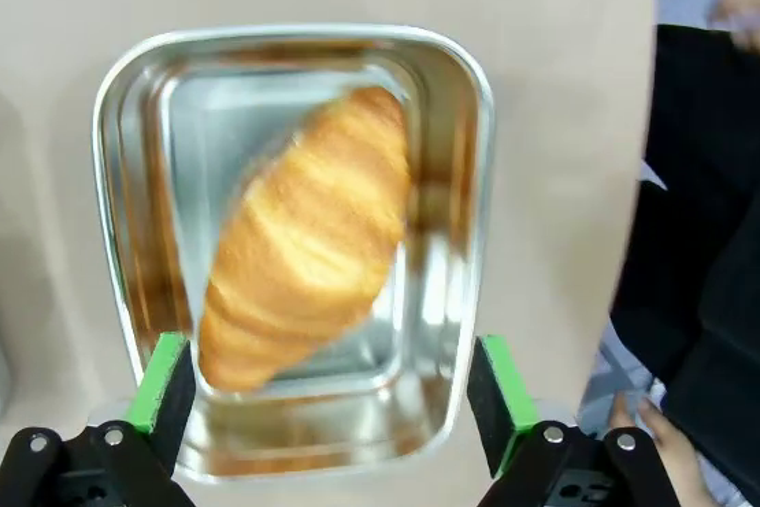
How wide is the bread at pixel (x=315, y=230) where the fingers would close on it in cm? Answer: Just about 6.2 cm.
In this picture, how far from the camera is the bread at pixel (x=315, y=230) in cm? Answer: Roughly 16.9 cm.
